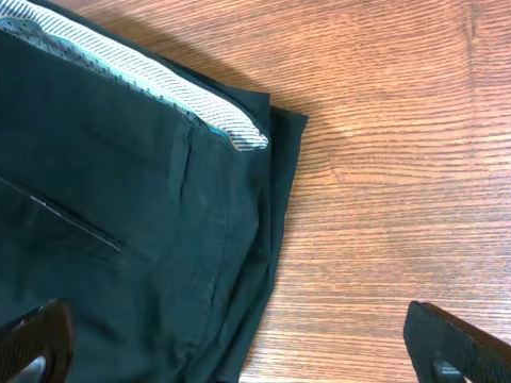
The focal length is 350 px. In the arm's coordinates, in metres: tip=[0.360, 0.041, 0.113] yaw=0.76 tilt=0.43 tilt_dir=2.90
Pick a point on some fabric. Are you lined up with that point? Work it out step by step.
Fabric: pixel (106, 209)
Spot straight below the gripper: (296, 233)
Gap right in the image ~ -0.138 m
Gap up in the image ~ 0.010 m
Image right, in the arm's axes = (cos(yaw), sin(yaw)) = (cos(0.76), sin(0.76)) = (0.725, 0.689)
Image up, in the arm's axes = (-sin(yaw), cos(yaw)) = (-0.689, 0.725)
Move = gap right * image right + gap up * image up = -0.138 * (0.725, 0.689) + 0.010 * (-0.689, 0.725) = (-0.107, -0.088) m
New position = tip + move = (0.360, 0.041) + (-0.107, -0.088) = (0.253, -0.047) m
Length of the move = sqrt((-0.107)**2 + (-0.088)**2) = 0.139 m
Lined up (within 0.02 m)? 0.139 >= 0.02, so no
